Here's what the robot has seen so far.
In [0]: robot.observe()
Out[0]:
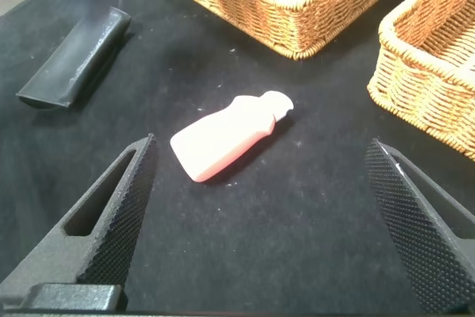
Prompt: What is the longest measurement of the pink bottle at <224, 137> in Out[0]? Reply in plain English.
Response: Around 117 mm long.

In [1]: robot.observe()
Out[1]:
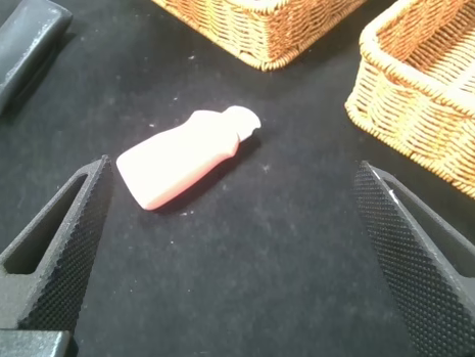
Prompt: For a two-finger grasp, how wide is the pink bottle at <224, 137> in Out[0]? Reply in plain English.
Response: I'd estimate 46 mm.

